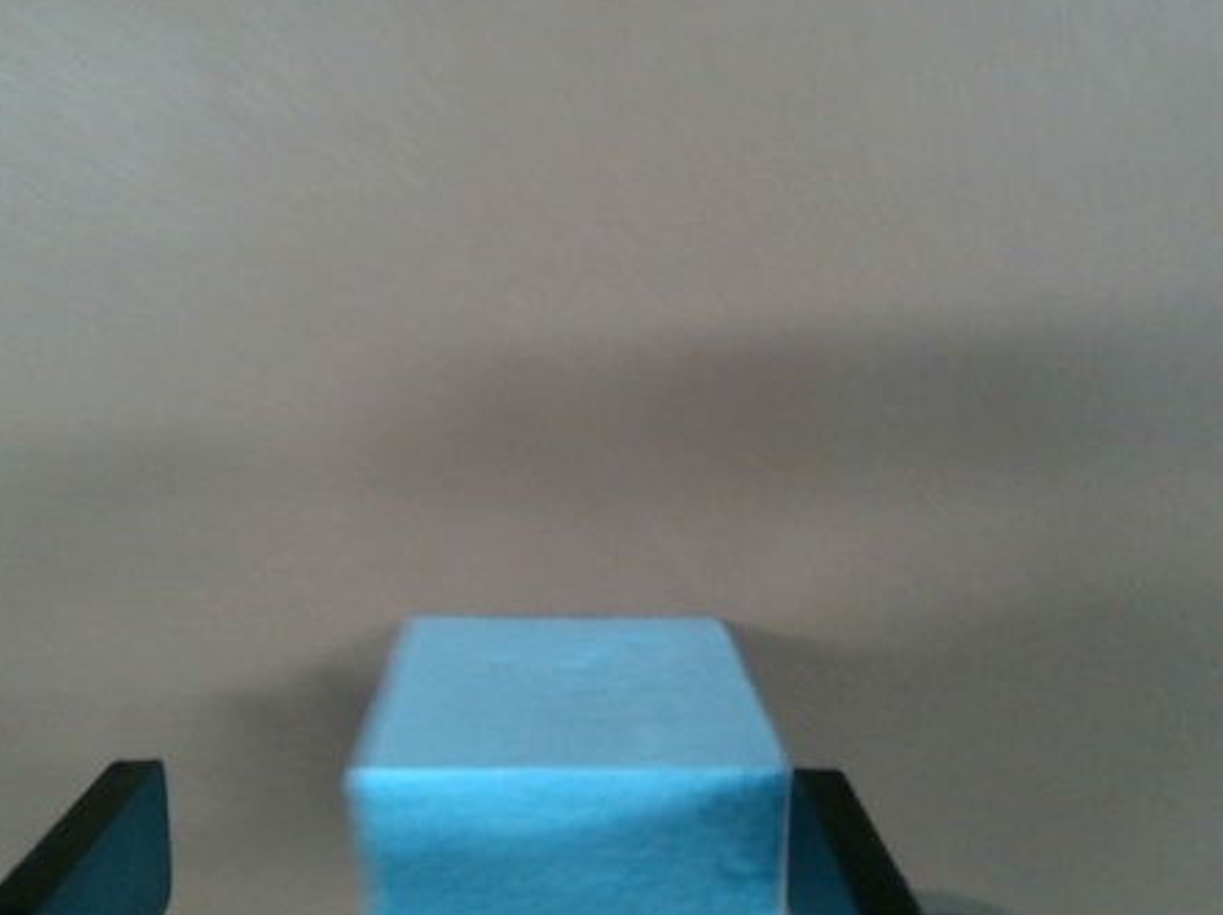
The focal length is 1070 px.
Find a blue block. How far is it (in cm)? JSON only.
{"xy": [567, 787], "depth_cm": 14.3}
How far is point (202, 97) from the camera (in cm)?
18.9
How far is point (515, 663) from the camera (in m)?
0.18
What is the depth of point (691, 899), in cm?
14.5
